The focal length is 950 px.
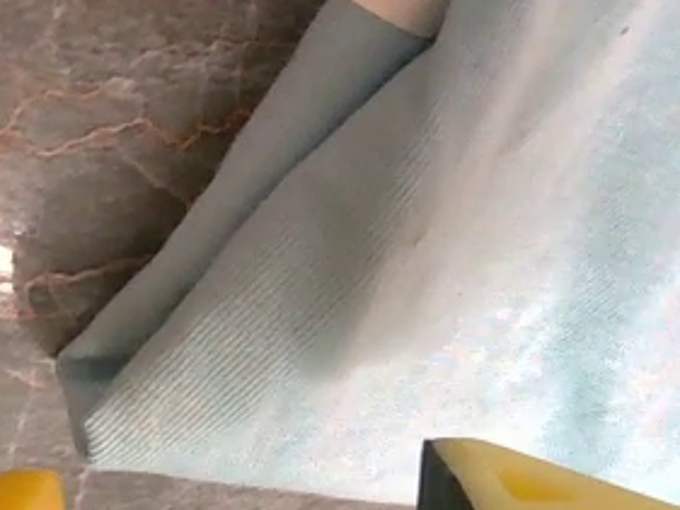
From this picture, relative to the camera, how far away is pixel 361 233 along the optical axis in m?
0.10

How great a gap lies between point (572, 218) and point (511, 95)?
0.02 metres

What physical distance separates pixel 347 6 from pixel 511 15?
15mm

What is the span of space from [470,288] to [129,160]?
42mm

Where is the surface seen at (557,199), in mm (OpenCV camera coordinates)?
(24, -7, 111)

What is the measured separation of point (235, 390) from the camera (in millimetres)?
99

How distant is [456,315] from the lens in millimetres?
112

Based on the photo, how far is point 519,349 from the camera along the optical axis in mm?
122

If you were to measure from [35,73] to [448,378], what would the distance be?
0.06m

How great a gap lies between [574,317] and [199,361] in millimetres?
50

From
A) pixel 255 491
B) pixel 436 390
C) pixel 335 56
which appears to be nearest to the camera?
pixel 335 56

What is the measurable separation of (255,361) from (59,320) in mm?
23

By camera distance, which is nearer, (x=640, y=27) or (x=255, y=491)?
(x=640, y=27)

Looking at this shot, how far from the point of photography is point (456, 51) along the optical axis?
9.0 centimetres

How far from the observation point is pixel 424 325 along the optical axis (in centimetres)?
10.9

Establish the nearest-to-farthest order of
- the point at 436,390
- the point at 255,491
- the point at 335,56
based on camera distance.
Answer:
the point at 335,56 < the point at 436,390 < the point at 255,491

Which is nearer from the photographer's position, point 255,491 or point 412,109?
point 412,109

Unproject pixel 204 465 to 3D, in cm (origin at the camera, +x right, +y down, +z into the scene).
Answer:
(-1.5, 2.3, 10.6)

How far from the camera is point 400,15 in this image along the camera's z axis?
0.09 meters

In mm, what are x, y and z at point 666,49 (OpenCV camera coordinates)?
(35, -22, 105)

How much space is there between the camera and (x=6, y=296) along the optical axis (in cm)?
9.8

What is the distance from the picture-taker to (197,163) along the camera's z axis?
101mm

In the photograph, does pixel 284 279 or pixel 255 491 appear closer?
pixel 284 279
